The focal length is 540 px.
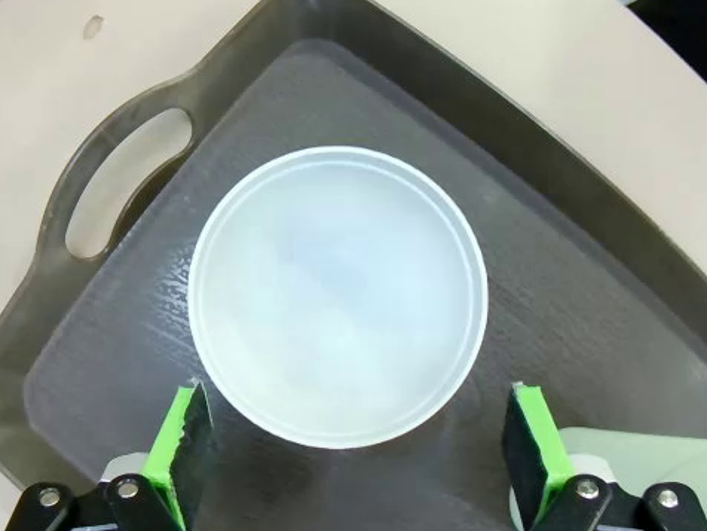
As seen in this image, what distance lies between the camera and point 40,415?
0.224 m

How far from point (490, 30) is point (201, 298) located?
22.4 cm

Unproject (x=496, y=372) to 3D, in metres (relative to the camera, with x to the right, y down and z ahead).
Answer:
(0.070, 0.053, 0.255)

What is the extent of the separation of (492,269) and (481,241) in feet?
0.049

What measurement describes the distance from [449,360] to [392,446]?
0.203ft

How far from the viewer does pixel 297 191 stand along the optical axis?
0.703 ft

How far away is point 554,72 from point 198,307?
0.240 metres

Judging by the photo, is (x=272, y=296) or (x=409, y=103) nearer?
(x=272, y=296)

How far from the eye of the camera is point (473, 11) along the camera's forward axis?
0.289m

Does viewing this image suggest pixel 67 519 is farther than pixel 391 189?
No

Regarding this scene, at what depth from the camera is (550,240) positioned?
0.888 feet

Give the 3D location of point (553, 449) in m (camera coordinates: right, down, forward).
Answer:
(0.043, 0.040, 0.106)

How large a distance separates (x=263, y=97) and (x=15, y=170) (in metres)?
0.138

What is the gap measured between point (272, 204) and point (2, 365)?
15.0cm

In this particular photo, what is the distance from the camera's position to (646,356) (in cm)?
27.0

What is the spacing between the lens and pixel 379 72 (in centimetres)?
27.0

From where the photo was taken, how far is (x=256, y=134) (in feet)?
0.842

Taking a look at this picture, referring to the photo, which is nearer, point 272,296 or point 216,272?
point 216,272

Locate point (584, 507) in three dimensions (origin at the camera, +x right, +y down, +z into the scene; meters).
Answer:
(0.043, 0.045, 0.087)

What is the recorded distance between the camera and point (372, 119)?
26.6 cm

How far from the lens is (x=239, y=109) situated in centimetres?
25.7

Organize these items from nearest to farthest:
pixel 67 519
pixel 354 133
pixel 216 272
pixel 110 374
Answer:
pixel 67 519
pixel 216 272
pixel 110 374
pixel 354 133

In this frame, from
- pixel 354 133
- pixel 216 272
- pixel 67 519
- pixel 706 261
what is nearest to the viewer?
pixel 67 519
